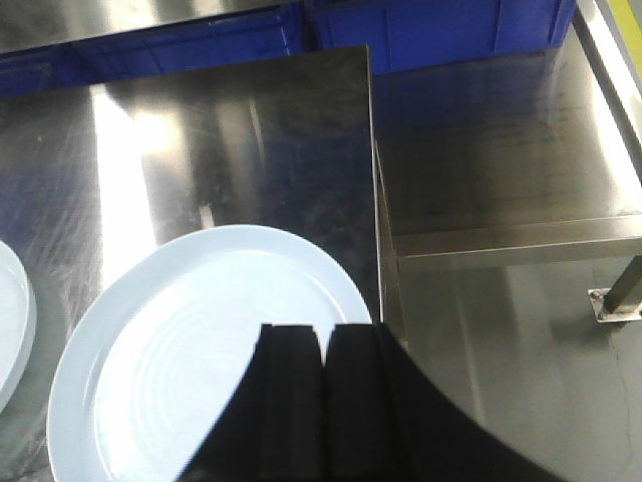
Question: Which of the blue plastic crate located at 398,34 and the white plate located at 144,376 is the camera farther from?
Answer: the blue plastic crate

